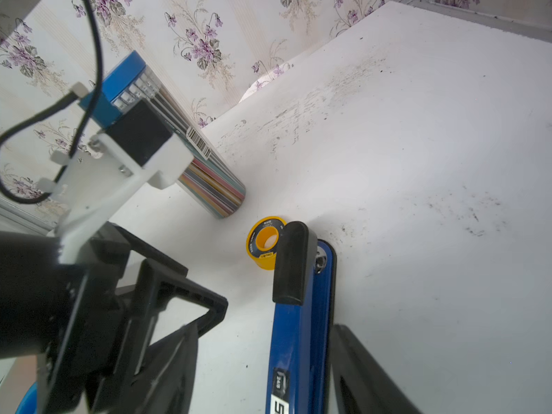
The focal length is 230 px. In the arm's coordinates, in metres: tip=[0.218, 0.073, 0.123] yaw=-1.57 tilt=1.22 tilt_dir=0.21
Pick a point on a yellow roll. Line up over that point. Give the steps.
Yellow roll: pixel (264, 235)
Going straight down, the gripper lands at: (339, 375)
Gap right in the image ≈ -0.056 m
Gap up in the image ≈ 0.126 m
Image right, in the arm's axes = (cos(yaw), sin(yaw)) = (cos(-1.57), sin(-1.57)) = (0.001, -1.000)
Image up, in the arm's axes = (-sin(yaw), cos(yaw)) = (1.000, 0.001)
Move = gap right × image right + gap up × image up = -0.056 × (0.001, -1.000) + 0.126 × (1.000, 0.001) = (0.126, 0.056) m
New position = tip + move = (0.218, 0.073) + (0.126, 0.056) = (0.344, 0.129) m
Length of the move = √(0.126² + 0.056²) = 0.138 m
Lined up to begin with (within 0.02 m)? 0.138 ≥ 0.02, so no
